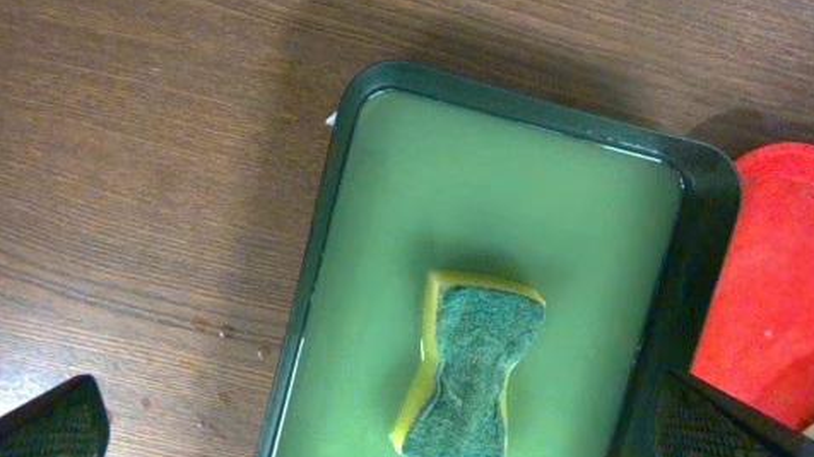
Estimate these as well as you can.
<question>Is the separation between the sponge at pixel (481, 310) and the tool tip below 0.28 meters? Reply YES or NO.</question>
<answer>YES</answer>
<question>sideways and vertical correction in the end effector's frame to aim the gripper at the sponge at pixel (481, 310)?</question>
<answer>right: 0.047 meters, down: 0.088 meters</answer>
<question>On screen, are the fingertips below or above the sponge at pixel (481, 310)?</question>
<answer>below</answer>
